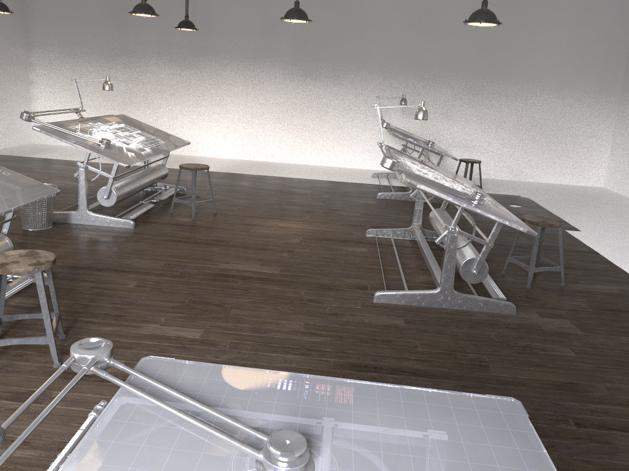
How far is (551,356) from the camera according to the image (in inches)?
130

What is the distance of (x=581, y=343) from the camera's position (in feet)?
11.5

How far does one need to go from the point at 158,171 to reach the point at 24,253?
148 inches

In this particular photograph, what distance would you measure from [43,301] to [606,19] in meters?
9.74

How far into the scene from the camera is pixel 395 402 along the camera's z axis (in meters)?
1.29

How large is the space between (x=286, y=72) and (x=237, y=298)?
6.72m

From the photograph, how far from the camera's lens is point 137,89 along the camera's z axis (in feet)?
32.5

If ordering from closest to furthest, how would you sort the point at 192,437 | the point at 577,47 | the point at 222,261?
the point at 192,437, the point at 222,261, the point at 577,47

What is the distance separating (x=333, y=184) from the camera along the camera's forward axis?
831 cm

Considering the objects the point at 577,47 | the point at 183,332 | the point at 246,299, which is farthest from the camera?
the point at 577,47

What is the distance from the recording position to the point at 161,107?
9963 millimetres

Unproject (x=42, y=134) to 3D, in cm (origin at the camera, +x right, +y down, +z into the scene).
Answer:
(-503, -187, 1023)

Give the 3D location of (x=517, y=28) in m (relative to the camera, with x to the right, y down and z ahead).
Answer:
(3.43, -3.50, 9.26)

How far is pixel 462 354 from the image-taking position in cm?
326

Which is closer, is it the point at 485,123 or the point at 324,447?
the point at 324,447

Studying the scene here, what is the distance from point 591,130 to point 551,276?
601cm

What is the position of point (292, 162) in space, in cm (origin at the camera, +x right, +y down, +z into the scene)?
(-41, -134, 1009)

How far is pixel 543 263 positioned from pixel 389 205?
2372 millimetres

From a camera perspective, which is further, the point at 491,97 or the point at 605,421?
the point at 491,97

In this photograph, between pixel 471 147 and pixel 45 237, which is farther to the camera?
pixel 471 147

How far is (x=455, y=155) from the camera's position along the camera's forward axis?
32.4 ft

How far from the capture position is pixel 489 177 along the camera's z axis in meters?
9.95

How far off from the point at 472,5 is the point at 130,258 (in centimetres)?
747
